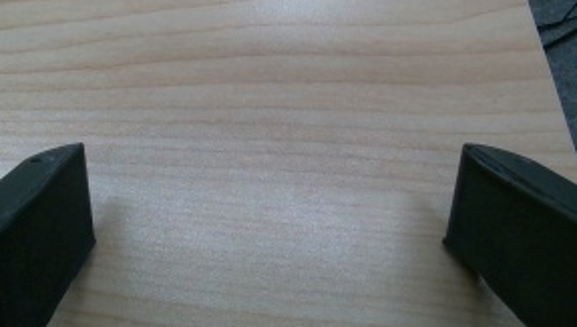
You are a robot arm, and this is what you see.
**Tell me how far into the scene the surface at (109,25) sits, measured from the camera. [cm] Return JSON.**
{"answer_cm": 12.3}

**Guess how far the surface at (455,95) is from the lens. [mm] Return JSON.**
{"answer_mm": 124}

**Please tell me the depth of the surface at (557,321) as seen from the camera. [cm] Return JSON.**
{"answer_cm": 7.0}

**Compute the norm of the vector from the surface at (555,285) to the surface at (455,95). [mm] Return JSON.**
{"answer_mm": 65}

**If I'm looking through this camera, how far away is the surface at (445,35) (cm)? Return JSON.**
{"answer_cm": 13.3}

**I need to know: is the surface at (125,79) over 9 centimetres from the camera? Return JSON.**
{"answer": true}

